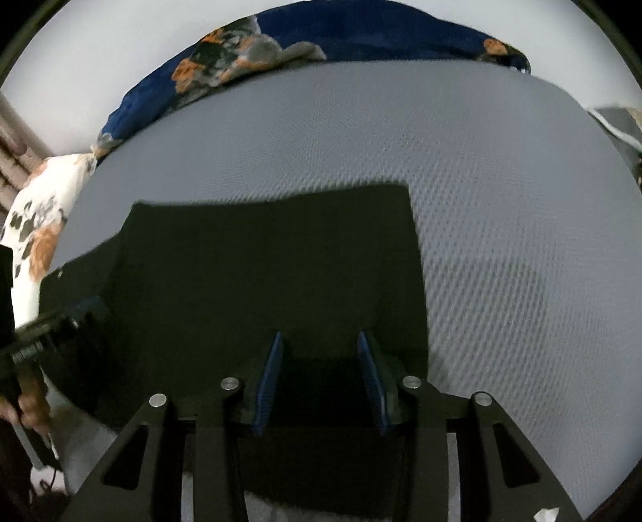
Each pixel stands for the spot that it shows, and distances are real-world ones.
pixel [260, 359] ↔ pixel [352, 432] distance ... 0.055 m.
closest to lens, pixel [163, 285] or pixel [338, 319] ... Pixel [338, 319].
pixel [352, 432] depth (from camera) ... 0.095 m.
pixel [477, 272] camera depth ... 0.115 m.
